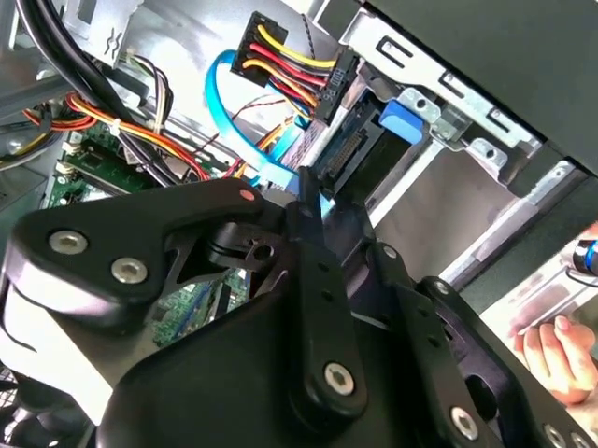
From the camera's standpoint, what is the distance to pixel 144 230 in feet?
0.260

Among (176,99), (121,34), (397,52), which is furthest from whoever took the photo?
(176,99)

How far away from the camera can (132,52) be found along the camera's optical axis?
9.53 inches

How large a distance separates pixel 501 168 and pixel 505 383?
0.289 ft

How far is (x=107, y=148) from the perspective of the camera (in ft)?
0.983

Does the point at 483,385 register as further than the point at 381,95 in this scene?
No

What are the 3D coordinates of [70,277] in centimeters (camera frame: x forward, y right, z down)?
(6.3, -3.9, 1.0)

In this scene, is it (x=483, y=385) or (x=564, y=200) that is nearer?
(x=483, y=385)

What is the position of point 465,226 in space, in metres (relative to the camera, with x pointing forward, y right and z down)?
(0.188, 0.085, 0.002)

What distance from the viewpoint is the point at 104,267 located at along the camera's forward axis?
0.220 ft

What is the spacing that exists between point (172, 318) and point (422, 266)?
11.36 inches

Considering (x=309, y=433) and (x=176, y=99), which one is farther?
(x=176, y=99)

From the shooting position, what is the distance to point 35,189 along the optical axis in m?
0.314

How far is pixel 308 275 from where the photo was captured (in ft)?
0.287

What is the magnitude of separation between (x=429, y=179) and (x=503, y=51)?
6.01 inches

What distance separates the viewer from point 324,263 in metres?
0.095

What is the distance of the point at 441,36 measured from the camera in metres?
0.111

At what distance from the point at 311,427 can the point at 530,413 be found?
5.3 centimetres

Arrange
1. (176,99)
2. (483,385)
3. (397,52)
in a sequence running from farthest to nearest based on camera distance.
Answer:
(176,99), (397,52), (483,385)

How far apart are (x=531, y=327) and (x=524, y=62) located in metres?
0.393

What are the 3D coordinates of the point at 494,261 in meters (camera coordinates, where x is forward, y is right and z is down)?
(0.153, 0.082, 0.017)

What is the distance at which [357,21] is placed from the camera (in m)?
0.113

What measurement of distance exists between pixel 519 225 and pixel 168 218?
135 millimetres
